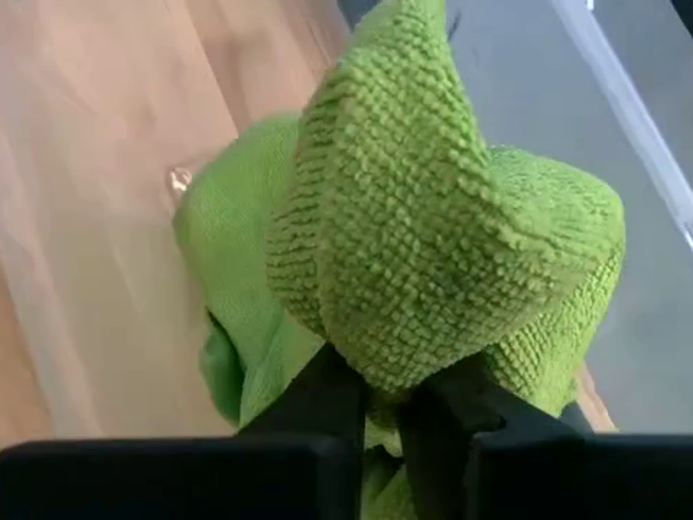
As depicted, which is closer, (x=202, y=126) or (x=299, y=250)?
(x=299, y=250)

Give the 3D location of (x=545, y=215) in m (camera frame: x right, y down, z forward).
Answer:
(0.031, -0.007, 0.075)

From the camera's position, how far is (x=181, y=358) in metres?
0.262

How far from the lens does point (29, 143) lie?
27.7 cm

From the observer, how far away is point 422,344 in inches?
3.02

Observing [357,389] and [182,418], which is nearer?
[357,389]

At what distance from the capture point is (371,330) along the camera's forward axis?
0.077 metres

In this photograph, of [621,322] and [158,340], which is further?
[158,340]

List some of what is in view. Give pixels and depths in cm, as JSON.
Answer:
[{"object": "green towel", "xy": [448, 247], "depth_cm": 7.3}]

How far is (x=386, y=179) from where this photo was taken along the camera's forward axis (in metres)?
0.073

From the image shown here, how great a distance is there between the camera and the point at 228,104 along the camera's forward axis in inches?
11.58

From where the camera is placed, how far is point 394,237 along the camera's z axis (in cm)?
7.4

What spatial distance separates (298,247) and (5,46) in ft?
1.041

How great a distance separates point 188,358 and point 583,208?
0.759ft

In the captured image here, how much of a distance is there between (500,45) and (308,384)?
0.187m

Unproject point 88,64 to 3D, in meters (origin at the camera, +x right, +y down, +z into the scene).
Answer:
(-0.163, -0.123, 0.291)

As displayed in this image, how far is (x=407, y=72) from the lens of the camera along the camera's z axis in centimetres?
7.2
